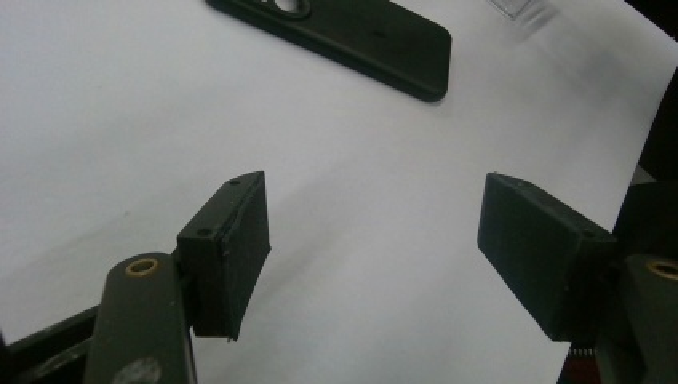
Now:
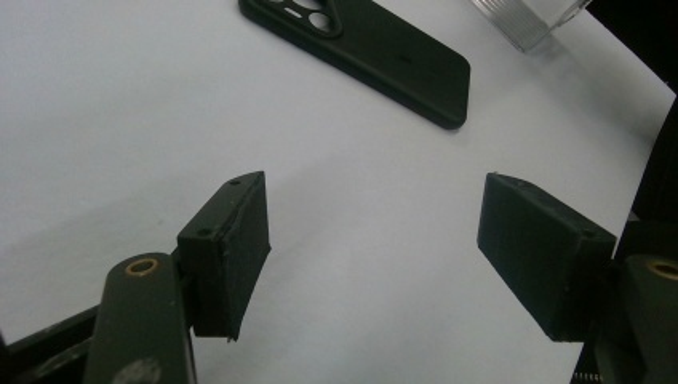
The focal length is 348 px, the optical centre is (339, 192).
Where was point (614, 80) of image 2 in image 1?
[613, 38]
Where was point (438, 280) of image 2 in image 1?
[422, 254]
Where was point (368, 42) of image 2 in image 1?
[339, 20]
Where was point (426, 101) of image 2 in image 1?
[402, 75]
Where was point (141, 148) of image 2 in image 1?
[108, 143]
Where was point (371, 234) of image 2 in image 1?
[349, 212]
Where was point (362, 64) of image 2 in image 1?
[333, 43]
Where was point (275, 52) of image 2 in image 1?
[243, 38]
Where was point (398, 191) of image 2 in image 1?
[377, 167]
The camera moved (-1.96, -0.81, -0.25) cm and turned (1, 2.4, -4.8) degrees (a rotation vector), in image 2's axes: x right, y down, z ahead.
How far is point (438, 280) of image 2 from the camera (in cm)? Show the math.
In image 1: (422, 254)
Lens distortion: small
Corrected for the turn = (422, 254) rotated by (-1, -2.4, 4.8) degrees = (401, 266)
Shift in x = 401 − 438 = -37 px
Pixels from centre = 401 − 339 = 62 px
Depth = (focal length × move right − pixels from centre × move ahead) ÷ shift = (348 × (-1.96) − 62 × (-0.25)) ÷ (-37) = (-682.08 − (-15.5)) ÷ (-37) = -666.58 ÷ (-37) = 18.0 cm
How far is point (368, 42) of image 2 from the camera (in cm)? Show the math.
In image 1: (339, 20)
Lens distortion: small
Corrected for the turn = (339, 20) rotated by (-1, -2.4, 4.8) degrees = (339, 27)
Shift in x = 339 − 368 = -29 px
Pixels from centre = 339 − 339 = 0 px
Depth = (focal length × move right − pixels from centre × move ahead) ÷ shift = (348 × (-1.96) − 0 × (-0.25)) ÷ (-29) = (-682.08 − 0) ÷ (-29) = -682.08 ÷ (-29) = 23.5 cm
